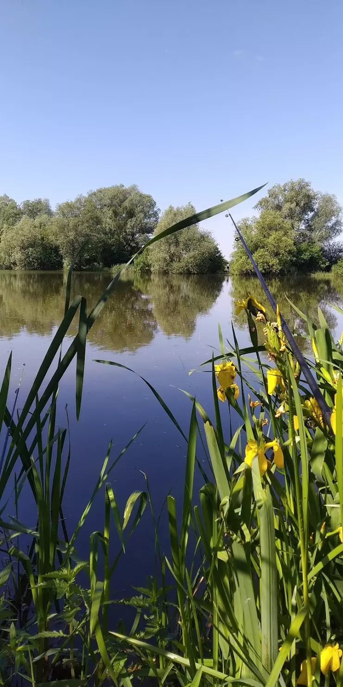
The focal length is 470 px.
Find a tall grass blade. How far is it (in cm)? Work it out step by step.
Location: (80, 356)
Opposite edges: (77, 419), (83, 298)
Apparent size = √((83 − 77)² + (419 − 298)²) = 121 px
Real size ≈ 29.8 cm
Distance = focal length × real size / apparent size = 470 × 29.8 / 121 = 115.8 cm
